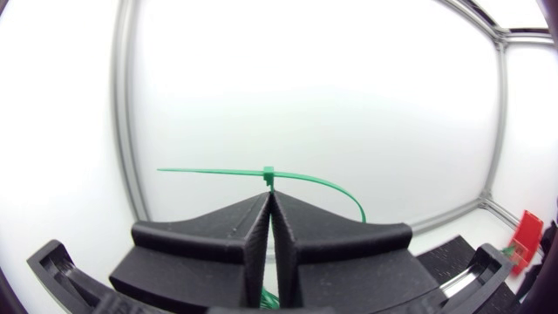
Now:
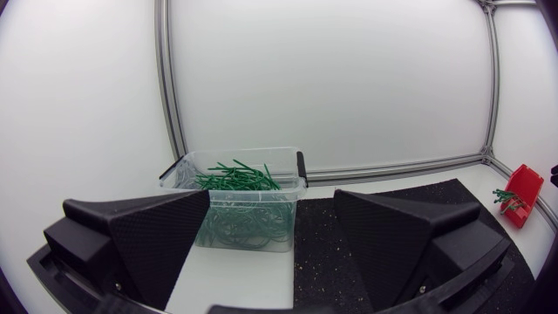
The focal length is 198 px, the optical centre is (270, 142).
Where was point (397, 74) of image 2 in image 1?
[413, 129]
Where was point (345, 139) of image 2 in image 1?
[346, 209]
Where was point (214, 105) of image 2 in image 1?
[181, 161]
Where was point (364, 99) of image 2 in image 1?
[375, 162]
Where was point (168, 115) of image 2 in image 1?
[122, 169]
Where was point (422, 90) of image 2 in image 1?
[435, 146]
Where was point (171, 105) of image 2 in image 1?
[125, 158]
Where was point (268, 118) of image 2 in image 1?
[252, 184]
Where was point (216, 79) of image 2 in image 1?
[184, 127]
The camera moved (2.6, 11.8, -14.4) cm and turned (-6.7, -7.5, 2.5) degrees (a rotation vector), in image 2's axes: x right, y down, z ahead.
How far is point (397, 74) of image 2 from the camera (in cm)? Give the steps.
Match in image 1: (413, 129)
Lens distortion: too large to triangulate
Depth: about 50.6 cm
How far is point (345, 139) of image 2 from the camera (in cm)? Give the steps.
Match in image 1: (346, 209)
Lens distortion: too large to triangulate
Depth: about 59.6 cm
